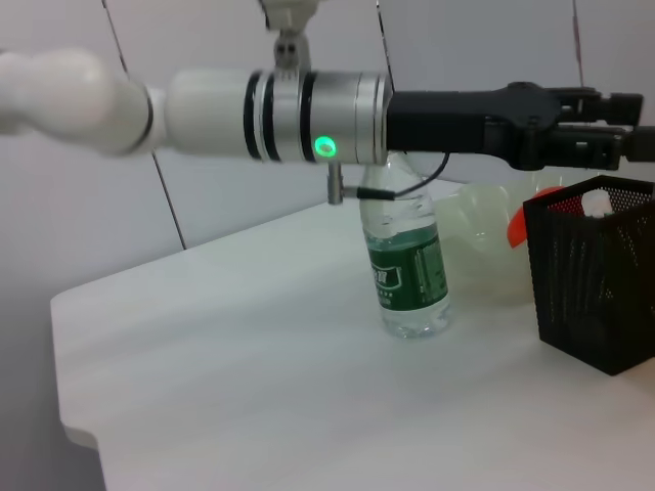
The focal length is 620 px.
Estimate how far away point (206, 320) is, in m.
0.666
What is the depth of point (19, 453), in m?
0.909
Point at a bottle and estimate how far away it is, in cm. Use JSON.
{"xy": [401, 234], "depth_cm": 49.2}
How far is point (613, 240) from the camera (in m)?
0.387
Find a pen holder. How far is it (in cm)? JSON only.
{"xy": [592, 265], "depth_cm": 39.9}
